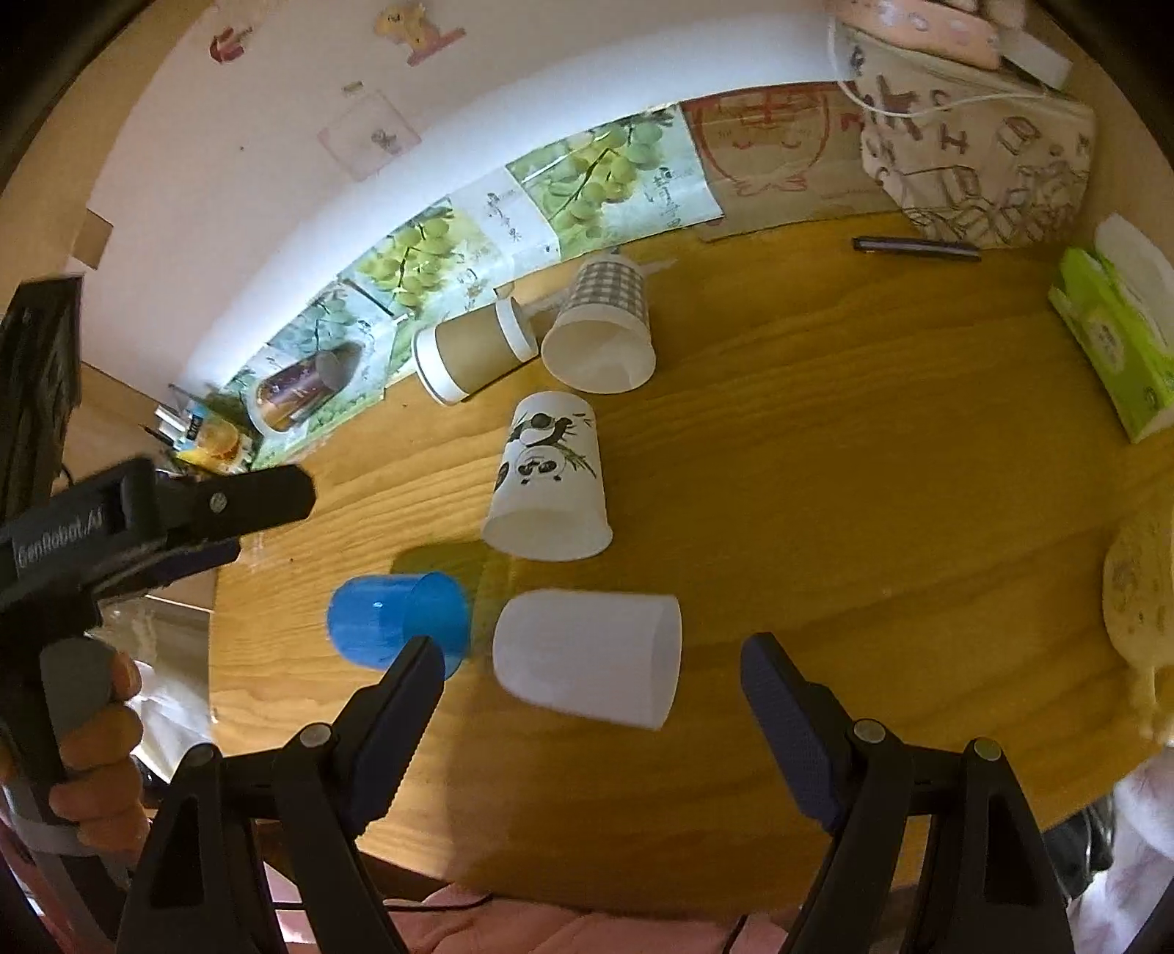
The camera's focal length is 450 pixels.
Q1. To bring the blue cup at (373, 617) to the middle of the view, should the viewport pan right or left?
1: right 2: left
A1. 2

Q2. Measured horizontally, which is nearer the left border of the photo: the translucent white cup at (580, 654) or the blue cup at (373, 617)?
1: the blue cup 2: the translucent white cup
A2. 1

